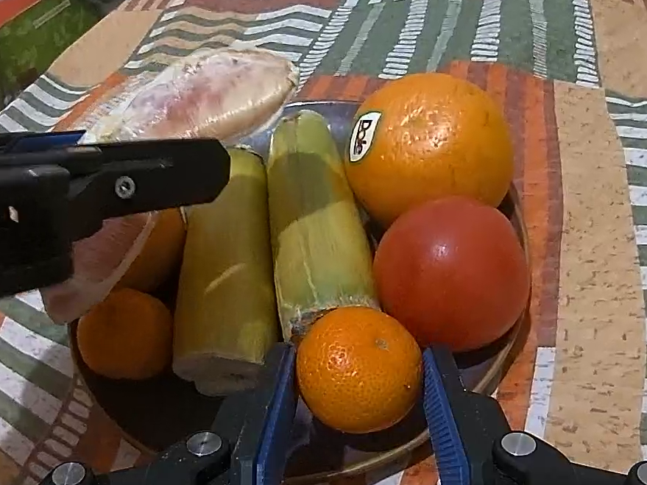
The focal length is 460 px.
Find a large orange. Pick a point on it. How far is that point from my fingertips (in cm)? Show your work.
Where the fingertips would meet: at (359, 374), depth ≈ 12.9 cm
Large orange: at (428, 137), depth ≈ 15.1 cm
Ahead = object depth − fingertip depth = 15.1 − 12.9 = 2.2 cm
Right of the fingertips ≈ 2.4 cm
Down from the fingertips ≈ -7.4 cm
Distance = √(ahead² + right² + down²) = √(2.2² + 2.4² + (-7.4)²) = 8.1 cm
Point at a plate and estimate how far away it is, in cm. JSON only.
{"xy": [162, 410], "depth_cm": 14.1}
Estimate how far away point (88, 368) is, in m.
0.146
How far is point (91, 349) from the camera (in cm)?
13.4
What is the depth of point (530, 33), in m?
0.262
